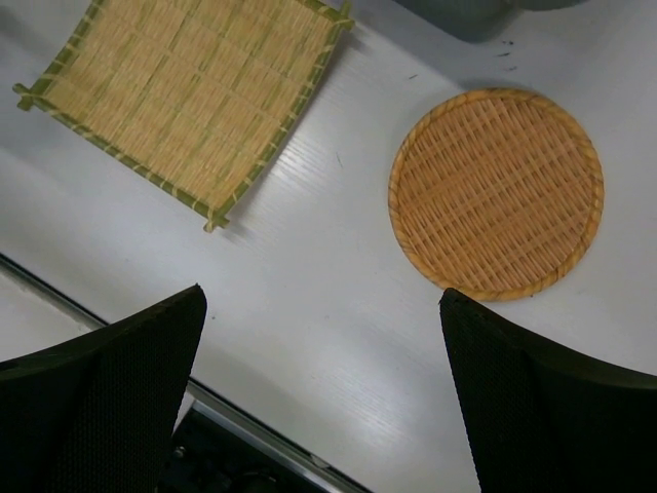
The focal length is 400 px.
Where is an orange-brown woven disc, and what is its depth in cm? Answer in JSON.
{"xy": [496, 197], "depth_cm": 34.4}
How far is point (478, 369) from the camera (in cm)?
10.7
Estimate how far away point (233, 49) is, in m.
0.36
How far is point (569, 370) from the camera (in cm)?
7.4
